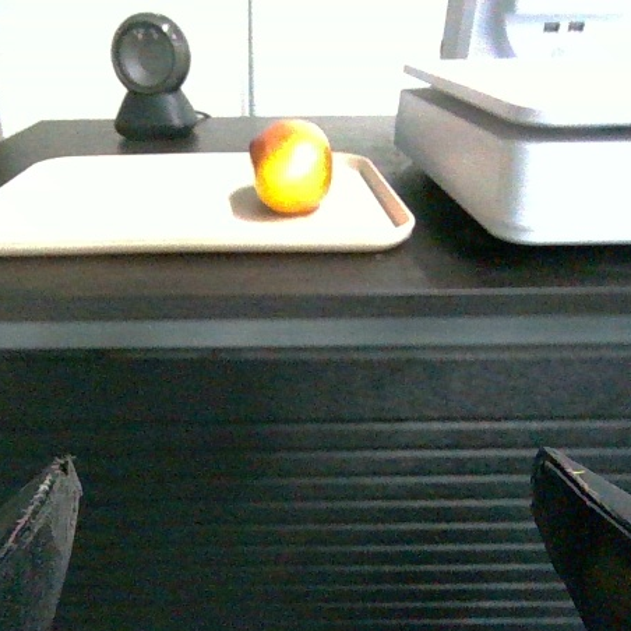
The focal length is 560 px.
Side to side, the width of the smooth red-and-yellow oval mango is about 5.6 cm.
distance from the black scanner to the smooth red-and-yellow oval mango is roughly 36.2 cm
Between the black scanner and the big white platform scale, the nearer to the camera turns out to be the big white platform scale.
